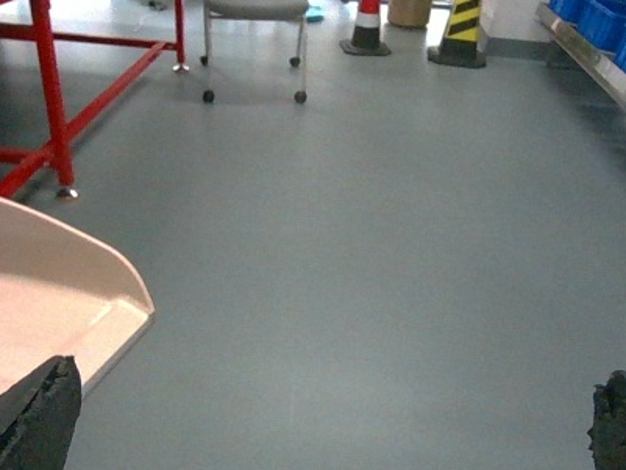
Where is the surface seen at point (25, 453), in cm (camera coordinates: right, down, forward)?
(-3.8, 2.9, 7.9)

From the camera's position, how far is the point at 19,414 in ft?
0.259

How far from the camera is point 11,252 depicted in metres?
0.325

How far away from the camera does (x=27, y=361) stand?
0.293 metres

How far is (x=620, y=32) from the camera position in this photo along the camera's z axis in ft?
9.138

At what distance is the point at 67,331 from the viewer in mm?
310

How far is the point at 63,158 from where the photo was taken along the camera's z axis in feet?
6.665

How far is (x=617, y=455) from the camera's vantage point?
0.312 ft

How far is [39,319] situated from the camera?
312 mm

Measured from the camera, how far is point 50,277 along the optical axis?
329 mm

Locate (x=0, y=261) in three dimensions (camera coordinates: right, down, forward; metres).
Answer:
(-0.168, 0.014, 0.326)

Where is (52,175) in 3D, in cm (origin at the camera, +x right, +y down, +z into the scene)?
(-95.1, -21.6, 222.7)
